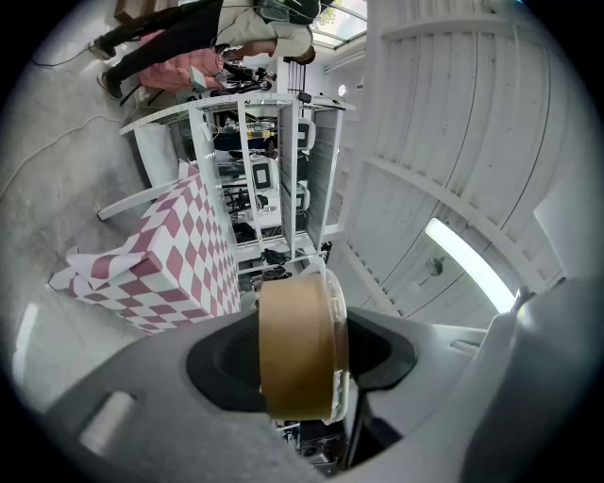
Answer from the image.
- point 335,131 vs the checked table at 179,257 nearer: The checked table at 179,257.
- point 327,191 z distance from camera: 5.8 ft.
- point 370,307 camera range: 10.1 ft.
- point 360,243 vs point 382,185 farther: Point 360,243.
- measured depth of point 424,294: 5.7 ft.
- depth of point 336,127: 4.0 ft.
